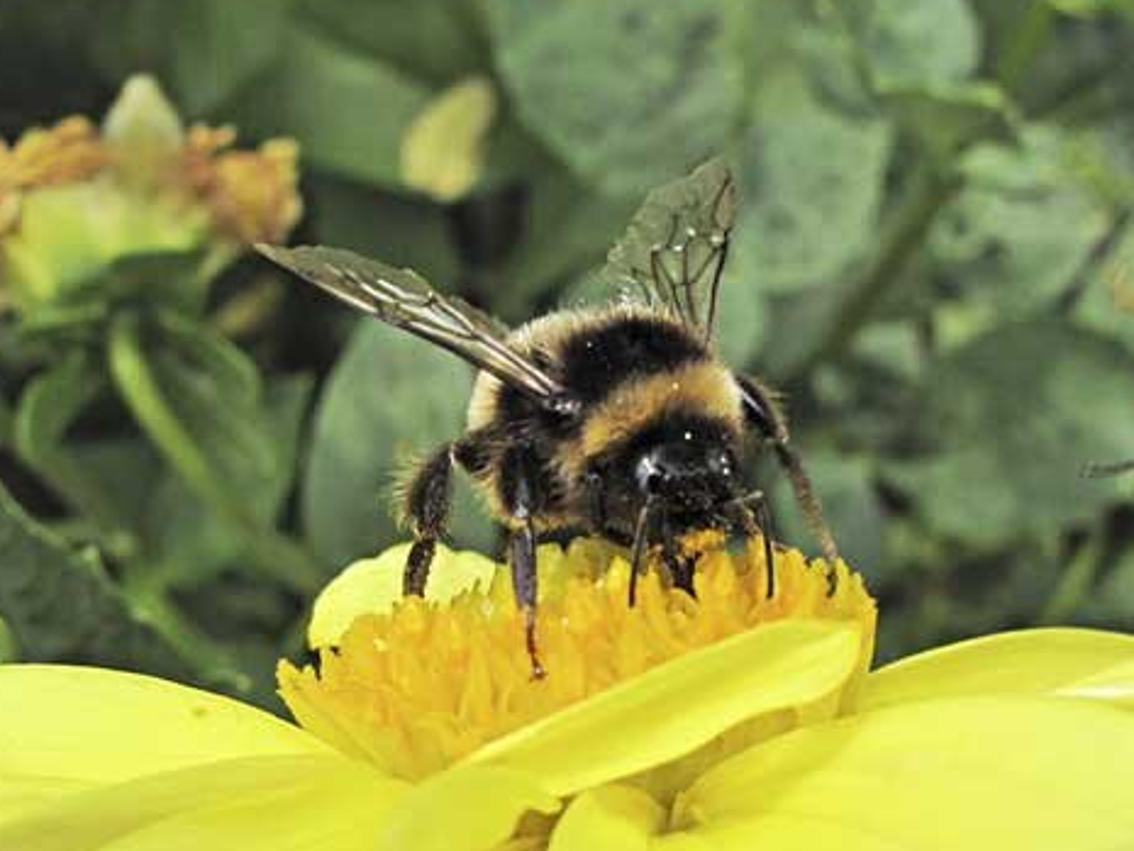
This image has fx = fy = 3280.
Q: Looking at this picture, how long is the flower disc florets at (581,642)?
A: About 0.020m
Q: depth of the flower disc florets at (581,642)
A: About 0.115m
